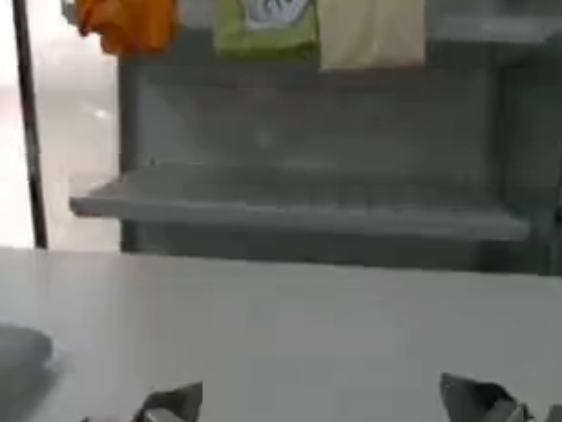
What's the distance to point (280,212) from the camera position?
1.16 m
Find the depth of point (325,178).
1.40 m
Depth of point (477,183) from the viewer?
1.34 m
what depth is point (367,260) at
1.53 m
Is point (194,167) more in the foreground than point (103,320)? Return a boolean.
False
